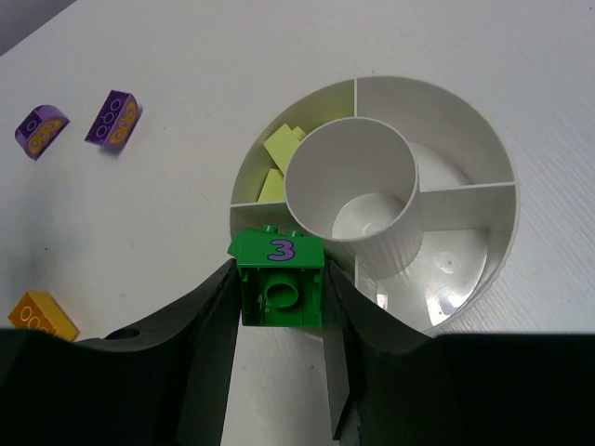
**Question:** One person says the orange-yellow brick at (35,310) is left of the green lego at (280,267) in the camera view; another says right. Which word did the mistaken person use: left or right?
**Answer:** right

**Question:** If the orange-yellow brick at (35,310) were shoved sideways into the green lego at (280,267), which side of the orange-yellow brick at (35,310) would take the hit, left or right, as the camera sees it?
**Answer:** right

